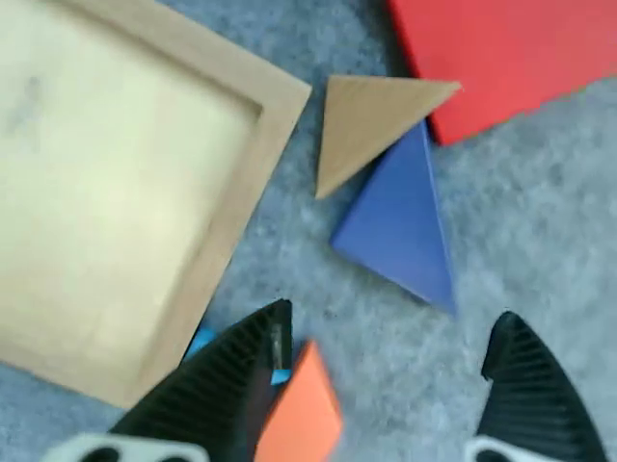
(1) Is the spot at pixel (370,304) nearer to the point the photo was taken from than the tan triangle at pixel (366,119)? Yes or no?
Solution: No.
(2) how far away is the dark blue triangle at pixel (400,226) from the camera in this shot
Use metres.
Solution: 0.127 m.
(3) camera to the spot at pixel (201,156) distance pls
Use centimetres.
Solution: 12.6 cm.
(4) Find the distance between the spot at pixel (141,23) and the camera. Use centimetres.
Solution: 11.1 cm.
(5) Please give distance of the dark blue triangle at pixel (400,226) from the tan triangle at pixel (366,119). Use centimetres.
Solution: 3.2 cm.
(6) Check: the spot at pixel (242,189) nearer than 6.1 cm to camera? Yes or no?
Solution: No.
